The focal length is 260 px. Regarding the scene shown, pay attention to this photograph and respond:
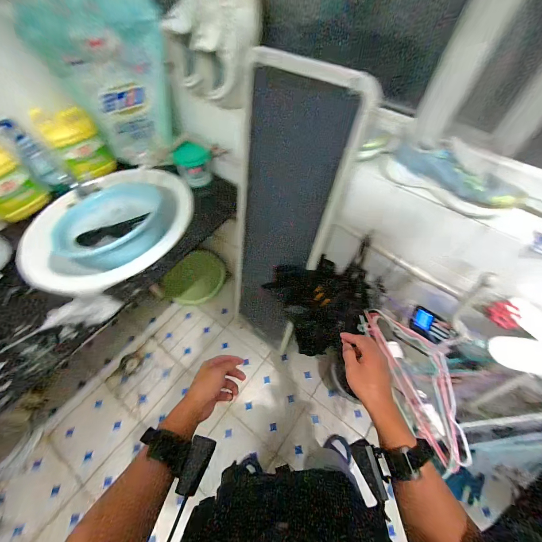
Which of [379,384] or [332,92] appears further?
[332,92]

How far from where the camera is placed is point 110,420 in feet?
4.013

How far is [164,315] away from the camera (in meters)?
1.489

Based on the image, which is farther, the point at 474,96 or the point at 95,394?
the point at 95,394

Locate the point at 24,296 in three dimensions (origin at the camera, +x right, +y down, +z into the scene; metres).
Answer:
(-0.705, 0.071, 0.730)

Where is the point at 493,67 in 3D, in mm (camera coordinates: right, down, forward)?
(409, -374, 470)

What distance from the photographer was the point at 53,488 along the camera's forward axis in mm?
1091

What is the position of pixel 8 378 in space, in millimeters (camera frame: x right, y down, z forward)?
(-636, 261, 619)

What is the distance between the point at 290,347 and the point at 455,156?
1.102 meters

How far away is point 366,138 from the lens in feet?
1.922

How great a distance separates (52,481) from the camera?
43.54 inches

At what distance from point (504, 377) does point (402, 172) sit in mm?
562

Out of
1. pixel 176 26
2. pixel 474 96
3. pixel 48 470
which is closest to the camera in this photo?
pixel 474 96

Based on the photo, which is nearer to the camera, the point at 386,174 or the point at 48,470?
the point at 386,174

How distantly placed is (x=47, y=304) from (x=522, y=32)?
1225 mm

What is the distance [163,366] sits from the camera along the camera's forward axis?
136.6 centimetres

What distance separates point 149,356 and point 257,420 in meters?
0.675

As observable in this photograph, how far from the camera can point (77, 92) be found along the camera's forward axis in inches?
30.19

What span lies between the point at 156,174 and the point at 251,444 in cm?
122.8

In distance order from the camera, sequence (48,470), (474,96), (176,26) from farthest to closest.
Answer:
(48,470) → (176,26) → (474,96)

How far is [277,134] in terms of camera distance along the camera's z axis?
0.689 m

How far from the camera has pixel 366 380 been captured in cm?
41.3

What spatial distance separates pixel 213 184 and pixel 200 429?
1130 millimetres
